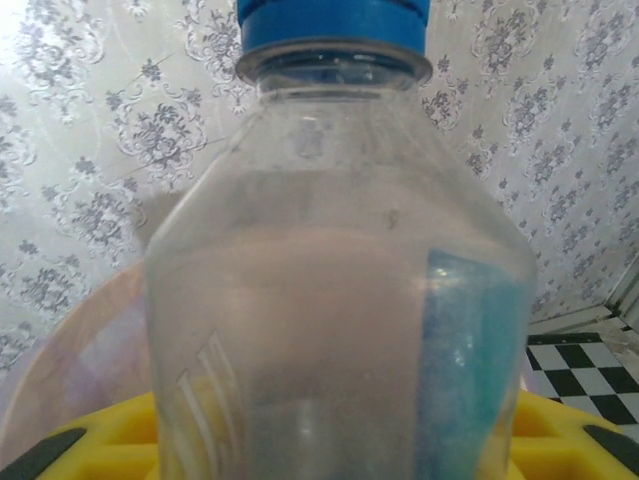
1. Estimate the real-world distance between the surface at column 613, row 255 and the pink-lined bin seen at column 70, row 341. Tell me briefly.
Estimated: 73.2 cm.
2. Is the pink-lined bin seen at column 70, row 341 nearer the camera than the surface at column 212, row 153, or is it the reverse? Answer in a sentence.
I'd say the pink-lined bin seen at column 70, row 341.
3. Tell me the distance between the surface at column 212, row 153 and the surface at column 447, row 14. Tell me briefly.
~21.7 cm
